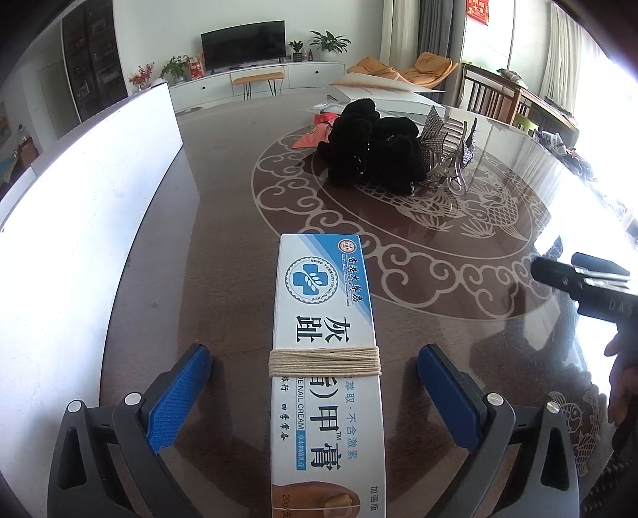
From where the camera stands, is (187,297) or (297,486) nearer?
(297,486)

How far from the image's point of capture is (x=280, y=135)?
0.269 m

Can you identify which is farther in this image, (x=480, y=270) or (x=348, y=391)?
(x=480, y=270)

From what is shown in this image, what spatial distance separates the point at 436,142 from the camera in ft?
0.540

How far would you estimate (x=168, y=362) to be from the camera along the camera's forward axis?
4.38 inches

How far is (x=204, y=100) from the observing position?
1958 mm

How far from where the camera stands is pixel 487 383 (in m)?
0.102

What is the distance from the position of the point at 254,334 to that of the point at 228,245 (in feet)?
0.224

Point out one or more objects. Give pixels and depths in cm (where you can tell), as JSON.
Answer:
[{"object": "dark round table", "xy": [223, 246], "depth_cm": 15.9}, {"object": "white box wall", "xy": [83, 223]}, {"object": "black fabric hair accessory", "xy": [371, 153], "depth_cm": 17.2}]

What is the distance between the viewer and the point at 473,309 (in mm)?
129

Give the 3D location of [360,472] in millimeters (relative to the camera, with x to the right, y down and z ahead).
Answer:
(16, 68, 64)

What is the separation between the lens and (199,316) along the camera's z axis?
0.128m

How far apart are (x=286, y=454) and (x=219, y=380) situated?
5.5 centimetres

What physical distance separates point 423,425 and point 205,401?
0.107 metres

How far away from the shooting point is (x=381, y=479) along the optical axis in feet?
0.204

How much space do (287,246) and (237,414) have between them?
0.085 m

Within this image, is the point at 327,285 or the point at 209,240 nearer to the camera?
the point at 327,285

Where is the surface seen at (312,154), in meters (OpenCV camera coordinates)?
(-0.001, -0.127, 0.233)
